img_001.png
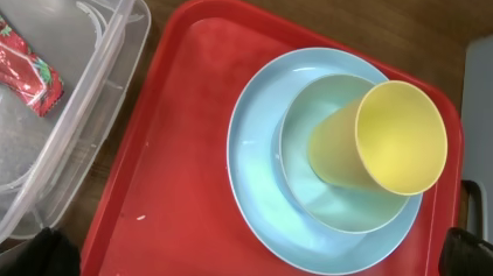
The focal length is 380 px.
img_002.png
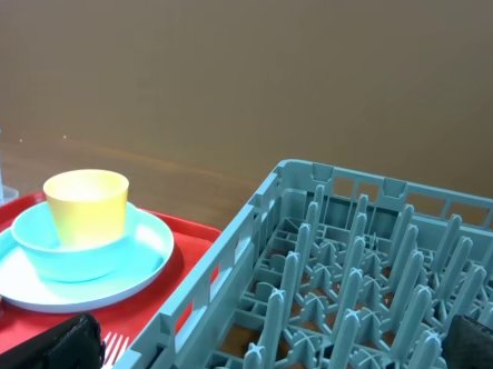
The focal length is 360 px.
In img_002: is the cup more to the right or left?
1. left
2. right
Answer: 1
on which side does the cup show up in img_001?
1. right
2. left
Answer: 1
